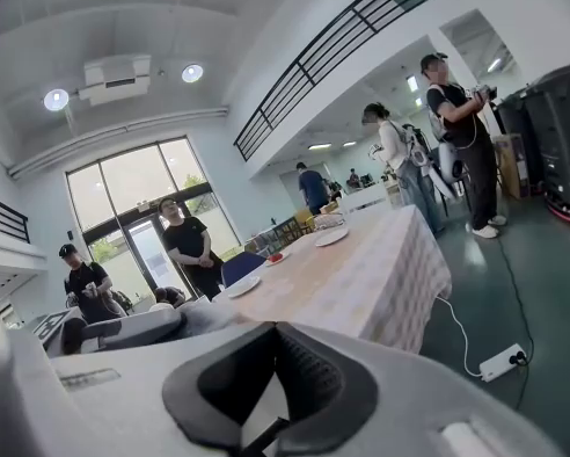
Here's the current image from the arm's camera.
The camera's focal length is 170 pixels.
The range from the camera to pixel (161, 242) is 3.624 m.
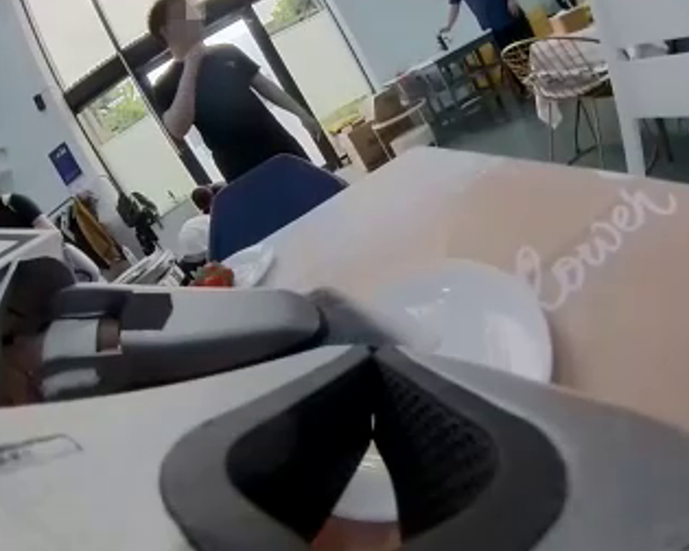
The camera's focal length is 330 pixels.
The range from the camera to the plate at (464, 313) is 0.175 m.
